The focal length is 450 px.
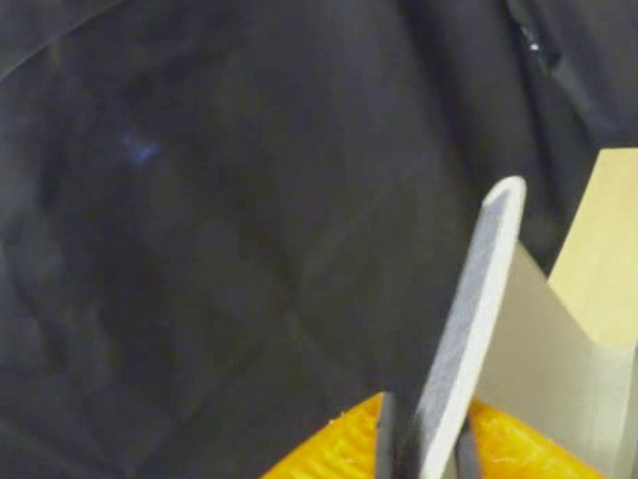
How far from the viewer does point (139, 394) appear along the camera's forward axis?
1.248 feet

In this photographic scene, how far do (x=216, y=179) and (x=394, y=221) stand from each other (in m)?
0.228

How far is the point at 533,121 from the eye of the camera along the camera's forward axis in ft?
2.349

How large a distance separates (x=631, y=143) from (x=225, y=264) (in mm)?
824

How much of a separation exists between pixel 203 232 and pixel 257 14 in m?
0.255

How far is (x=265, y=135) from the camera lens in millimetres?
433

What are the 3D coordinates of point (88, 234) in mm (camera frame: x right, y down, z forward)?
(-200, -4, 350)

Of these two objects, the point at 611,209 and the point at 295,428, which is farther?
the point at 611,209

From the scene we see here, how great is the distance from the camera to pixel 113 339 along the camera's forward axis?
0.367 m

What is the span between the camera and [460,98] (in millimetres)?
613

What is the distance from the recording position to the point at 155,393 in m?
0.389

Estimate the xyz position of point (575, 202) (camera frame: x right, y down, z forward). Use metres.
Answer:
(0.496, -0.083, 0.772)

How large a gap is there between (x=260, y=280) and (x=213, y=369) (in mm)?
113

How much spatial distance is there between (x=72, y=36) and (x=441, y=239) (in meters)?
0.514

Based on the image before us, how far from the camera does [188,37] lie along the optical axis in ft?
1.230

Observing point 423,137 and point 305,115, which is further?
point 423,137

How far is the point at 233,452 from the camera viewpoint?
0.436m

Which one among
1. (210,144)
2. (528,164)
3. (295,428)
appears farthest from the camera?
(528,164)

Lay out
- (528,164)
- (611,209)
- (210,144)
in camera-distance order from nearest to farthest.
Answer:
(210,144)
(611,209)
(528,164)

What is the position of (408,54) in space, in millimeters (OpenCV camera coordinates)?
(103, -270, 518)

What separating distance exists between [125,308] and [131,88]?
0.710ft

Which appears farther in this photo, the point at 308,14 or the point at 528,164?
the point at 528,164

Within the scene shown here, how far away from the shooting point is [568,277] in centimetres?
53.1
